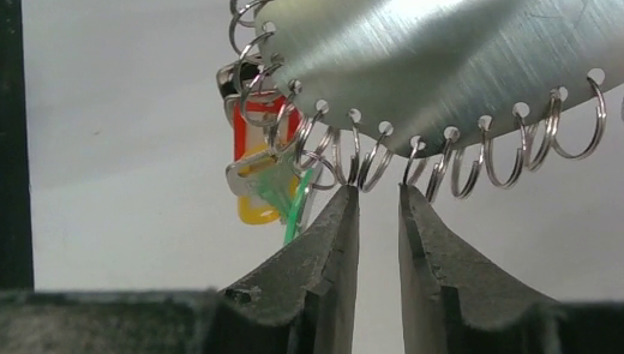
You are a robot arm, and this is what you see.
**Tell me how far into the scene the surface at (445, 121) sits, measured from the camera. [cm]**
Maybe 12.8 centimetres.

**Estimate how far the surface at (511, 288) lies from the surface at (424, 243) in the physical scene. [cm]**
About 2.4 centimetres.

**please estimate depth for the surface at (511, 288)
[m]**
0.076 metres from the camera.

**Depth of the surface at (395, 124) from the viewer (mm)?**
Approximately 132 millimetres.

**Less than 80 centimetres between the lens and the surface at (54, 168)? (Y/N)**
Y

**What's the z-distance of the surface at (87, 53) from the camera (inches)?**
20.2 inches.

